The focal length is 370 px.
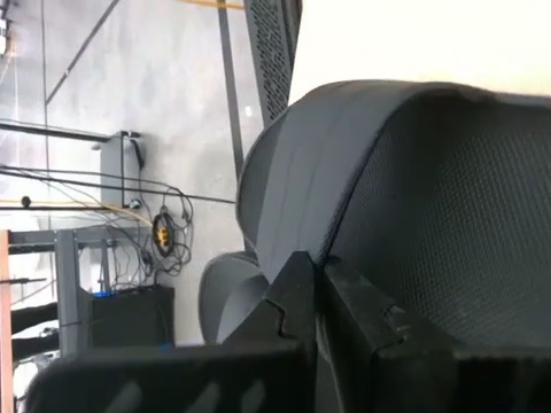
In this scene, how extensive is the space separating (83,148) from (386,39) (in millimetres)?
3256

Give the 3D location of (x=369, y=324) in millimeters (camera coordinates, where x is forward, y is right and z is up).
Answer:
(66, 17, -21)

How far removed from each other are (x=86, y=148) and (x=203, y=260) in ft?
5.574

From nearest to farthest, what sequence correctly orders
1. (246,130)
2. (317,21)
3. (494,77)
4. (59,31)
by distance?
(494,77) → (317,21) → (246,130) → (59,31)

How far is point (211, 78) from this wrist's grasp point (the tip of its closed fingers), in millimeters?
2043

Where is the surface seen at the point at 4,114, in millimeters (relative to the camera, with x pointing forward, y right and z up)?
(5269, -3769, 1284)

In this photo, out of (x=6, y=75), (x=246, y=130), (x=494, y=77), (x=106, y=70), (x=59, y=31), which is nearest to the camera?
(x=494, y=77)

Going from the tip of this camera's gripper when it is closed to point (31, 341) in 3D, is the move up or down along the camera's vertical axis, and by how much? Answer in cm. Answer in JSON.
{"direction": "down", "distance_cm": 74.2}

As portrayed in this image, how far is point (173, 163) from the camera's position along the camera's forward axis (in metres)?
2.268

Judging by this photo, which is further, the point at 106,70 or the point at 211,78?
the point at 106,70

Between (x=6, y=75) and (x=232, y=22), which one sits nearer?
(x=232, y=22)

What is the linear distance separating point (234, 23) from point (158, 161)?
0.990 metres

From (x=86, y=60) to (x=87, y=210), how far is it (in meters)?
1.594

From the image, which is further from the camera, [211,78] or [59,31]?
[59,31]

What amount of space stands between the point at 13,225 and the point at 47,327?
677mm

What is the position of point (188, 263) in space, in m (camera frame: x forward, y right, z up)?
(2.165, -0.499, -0.329)

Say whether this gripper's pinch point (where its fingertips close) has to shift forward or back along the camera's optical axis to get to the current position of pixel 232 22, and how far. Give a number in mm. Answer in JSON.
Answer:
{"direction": "forward", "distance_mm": 1769}

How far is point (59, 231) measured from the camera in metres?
2.234

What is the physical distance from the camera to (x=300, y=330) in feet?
0.208

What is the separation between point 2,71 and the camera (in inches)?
218.18

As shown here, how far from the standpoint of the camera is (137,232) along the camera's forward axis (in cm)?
252.5

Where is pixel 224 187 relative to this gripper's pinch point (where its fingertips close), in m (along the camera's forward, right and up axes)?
(1.799, -0.273, 0.116)

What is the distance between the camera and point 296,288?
0.082 m

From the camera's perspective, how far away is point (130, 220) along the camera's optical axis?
2554 mm

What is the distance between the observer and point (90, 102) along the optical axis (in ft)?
10.677

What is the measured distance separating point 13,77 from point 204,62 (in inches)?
184.01

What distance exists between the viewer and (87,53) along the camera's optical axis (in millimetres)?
3298
